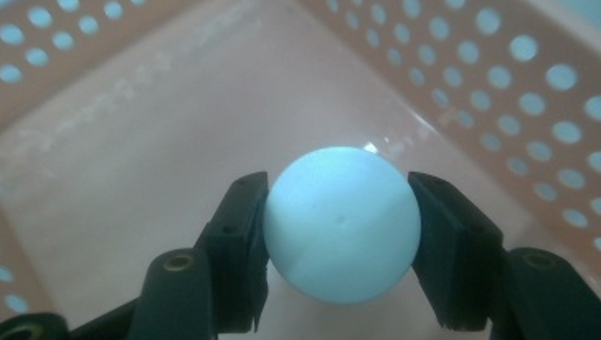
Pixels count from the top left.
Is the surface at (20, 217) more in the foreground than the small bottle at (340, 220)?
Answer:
Nope.
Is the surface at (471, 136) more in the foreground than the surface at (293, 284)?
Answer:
Nope.
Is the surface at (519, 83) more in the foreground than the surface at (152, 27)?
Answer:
Yep.
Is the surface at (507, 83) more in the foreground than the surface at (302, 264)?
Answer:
Nope.
